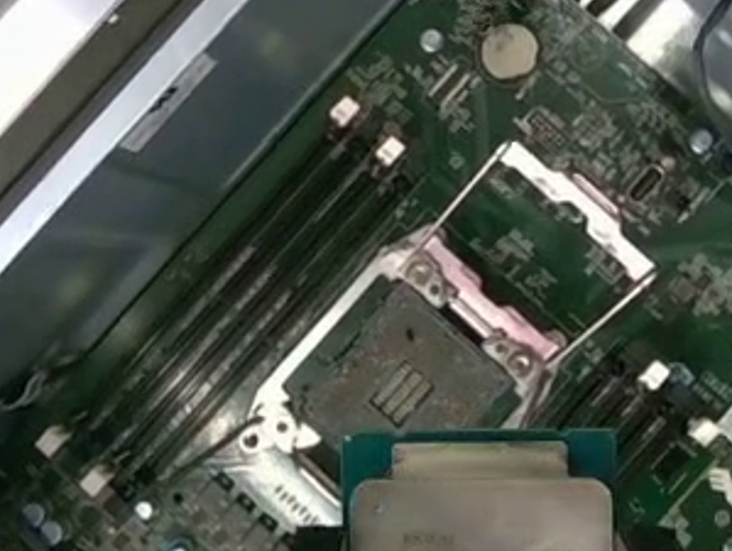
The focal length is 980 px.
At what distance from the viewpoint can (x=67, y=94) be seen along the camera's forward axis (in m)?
0.195

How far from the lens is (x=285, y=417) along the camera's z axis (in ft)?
1.109

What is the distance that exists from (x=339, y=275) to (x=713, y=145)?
0.454 ft

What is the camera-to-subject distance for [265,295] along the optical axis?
0.341 m

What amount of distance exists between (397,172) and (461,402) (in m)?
0.081

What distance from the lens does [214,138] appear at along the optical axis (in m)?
0.290

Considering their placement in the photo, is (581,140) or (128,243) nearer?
(128,243)

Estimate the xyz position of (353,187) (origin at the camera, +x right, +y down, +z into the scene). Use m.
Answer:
(-0.004, -0.031, 0.337)

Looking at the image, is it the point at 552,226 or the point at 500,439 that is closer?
the point at 500,439

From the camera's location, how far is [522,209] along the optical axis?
0.336 meters

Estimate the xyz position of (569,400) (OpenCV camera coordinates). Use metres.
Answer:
(0.070, 0.042, 0.332)

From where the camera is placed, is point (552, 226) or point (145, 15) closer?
point (145, 15)

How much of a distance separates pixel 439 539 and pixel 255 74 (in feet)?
0.517

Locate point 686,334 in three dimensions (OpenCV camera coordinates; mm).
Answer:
(111, 20, 332)

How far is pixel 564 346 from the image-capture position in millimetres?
326

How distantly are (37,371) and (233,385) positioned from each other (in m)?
0.064

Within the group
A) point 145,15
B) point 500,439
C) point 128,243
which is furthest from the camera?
point 128,243

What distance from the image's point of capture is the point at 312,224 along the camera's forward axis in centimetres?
34.0

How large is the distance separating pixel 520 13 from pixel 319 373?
144 mm

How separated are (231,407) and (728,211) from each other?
185 millimetres

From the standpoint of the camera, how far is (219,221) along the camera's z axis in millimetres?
343

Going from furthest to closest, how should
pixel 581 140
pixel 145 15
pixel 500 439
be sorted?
pixel 581 140 > pixel 145 15 > pixel 500 439

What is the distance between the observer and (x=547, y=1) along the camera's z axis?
0.334m
